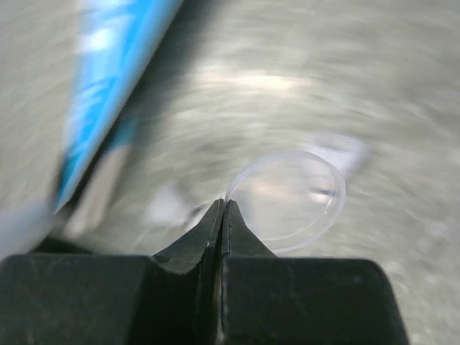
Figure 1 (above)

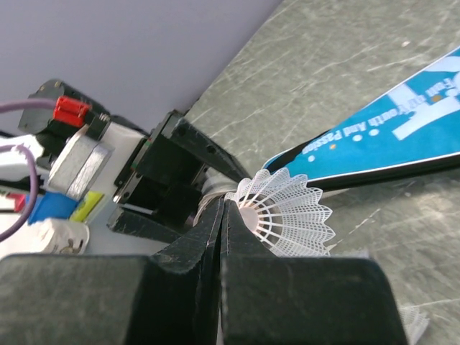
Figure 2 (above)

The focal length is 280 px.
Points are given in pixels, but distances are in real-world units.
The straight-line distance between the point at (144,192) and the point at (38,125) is 10.6 centimeters.
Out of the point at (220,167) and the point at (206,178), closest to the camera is the point at (220,167).
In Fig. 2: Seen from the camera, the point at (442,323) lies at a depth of 34.1 centimeters.
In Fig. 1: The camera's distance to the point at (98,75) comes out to 37.9 centimeters.
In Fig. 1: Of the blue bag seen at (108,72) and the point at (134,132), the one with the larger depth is the point at (134,132).
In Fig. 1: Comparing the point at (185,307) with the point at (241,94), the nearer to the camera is the point at (185,307).
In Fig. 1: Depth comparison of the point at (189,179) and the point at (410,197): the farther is the point at (189,179).
